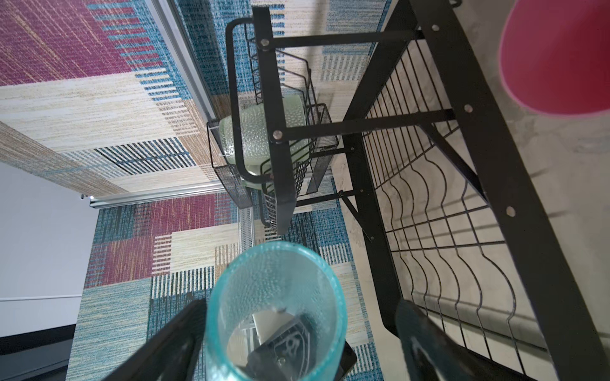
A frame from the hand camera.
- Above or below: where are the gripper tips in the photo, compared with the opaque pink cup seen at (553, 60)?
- Below.
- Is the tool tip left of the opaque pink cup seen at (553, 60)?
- Yes.
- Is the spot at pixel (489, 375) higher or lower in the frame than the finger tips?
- Lower.
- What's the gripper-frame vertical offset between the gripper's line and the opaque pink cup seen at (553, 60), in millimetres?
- 94 millimetres up.
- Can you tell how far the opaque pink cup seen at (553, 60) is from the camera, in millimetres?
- ~130 millimetres.
